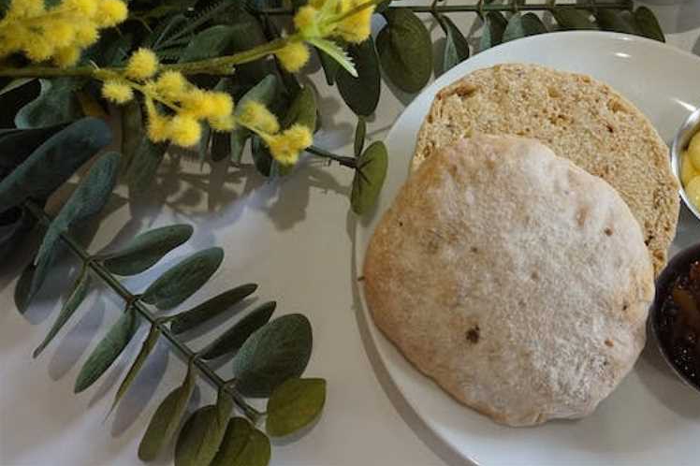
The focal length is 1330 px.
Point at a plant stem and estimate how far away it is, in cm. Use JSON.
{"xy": [143, 313], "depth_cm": 50.6}
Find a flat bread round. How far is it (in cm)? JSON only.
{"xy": [513, 281], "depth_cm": 49.6}
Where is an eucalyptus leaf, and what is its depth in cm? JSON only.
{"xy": [75, 212], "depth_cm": 49.9}
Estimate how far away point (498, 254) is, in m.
0.498
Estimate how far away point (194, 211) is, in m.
0.559
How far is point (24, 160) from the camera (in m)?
0.481
